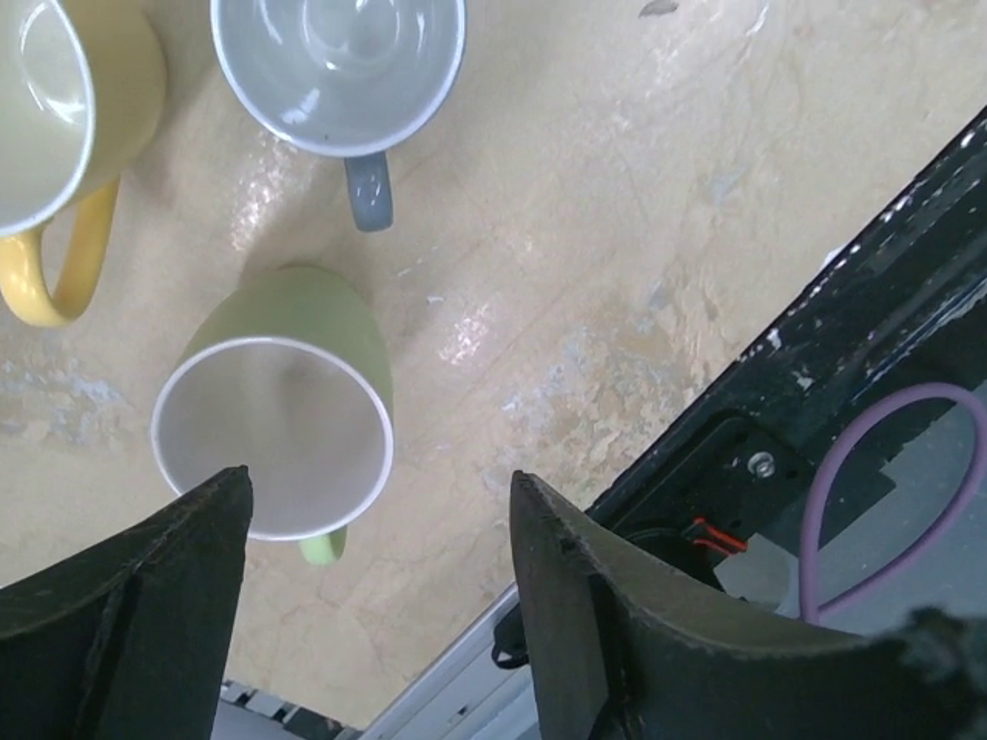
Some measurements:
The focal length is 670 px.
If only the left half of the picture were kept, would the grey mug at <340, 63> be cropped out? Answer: no
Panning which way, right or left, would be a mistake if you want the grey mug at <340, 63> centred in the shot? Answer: right
